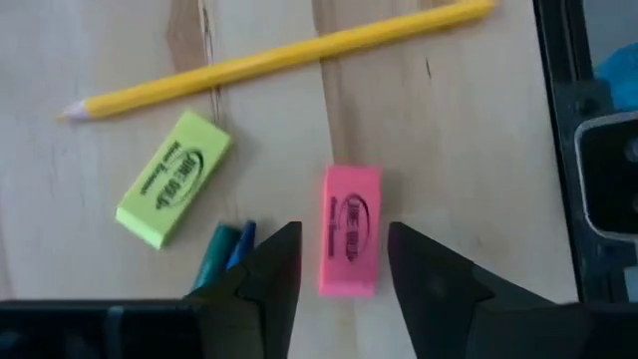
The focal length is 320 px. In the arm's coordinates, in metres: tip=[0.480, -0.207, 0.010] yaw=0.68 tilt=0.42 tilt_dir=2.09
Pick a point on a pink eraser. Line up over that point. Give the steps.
Pink eraser: at (353, 182)
Going straight down, the gripper lands at: (348, 236)
Offset right in the picture ~ 0.002 m
Offset up in the picture ~ 0.019 m
Picture right, in the arm's axes = (cos(yaw), sin(yaw)) = (cos(0.68), sin(0.68)) = (0.778, 0.629)
Picture up, in the arm's axes = (-sin(yaw), cos(yaw)) = (-0.629, 0.778)
Move = offset right * picture right + offset up * picture up = 0.002 * (0.778, 0.629) + 0.019 * (-0.629, 0.778) = (-0.010, 0.016) m
Target = tip + move = (0.480, -0.207) + (-0.010, 0.016) = (0.470, -0.191) m
Distance to move = sqrt((-0.010)**2 + 0.016**2) = 0.019 m
Already lined up (within 0.02 m)? 0.019 < 0.02, so yes
